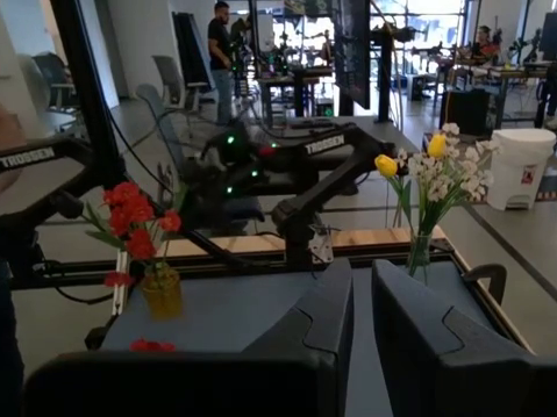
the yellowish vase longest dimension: 10 centimeters
